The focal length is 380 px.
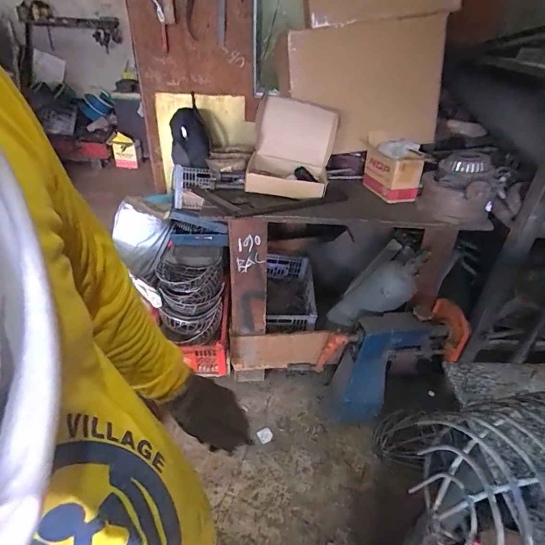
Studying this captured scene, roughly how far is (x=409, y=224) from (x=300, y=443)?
2.793ft

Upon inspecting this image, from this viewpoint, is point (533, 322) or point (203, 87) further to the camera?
point (203, 87)

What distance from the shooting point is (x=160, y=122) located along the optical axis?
2046 millimetres

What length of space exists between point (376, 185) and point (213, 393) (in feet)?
3.432

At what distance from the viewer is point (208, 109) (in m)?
2.058

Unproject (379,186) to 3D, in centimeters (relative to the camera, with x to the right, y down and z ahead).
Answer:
(38.3, -30.6, 134.3)

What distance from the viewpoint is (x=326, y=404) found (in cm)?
144.7

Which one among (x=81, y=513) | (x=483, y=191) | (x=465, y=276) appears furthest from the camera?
(x=465, y=276)

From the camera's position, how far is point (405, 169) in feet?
4.069

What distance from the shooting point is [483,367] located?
0.509m

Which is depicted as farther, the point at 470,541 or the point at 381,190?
the point at 381,190

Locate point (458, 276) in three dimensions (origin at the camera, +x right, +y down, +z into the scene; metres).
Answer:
(0.758, 0.017, 1.538)

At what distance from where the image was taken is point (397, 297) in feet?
4.191

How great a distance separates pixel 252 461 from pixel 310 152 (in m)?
1.108

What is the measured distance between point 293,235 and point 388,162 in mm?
839

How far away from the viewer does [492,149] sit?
1.538 metres

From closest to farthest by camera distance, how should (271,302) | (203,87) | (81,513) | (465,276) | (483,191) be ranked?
(81,513) → (483,191) → (465,276) → (271,302) → (203,87)

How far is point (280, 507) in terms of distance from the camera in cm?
118.5

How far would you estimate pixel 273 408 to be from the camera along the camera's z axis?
4.834ft

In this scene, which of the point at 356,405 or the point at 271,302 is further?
the point at 271,302

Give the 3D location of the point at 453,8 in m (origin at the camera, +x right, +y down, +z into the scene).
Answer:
(0.573, -0.835, 1.190)

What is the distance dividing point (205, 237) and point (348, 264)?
0.729m

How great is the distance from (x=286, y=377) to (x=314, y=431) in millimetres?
281
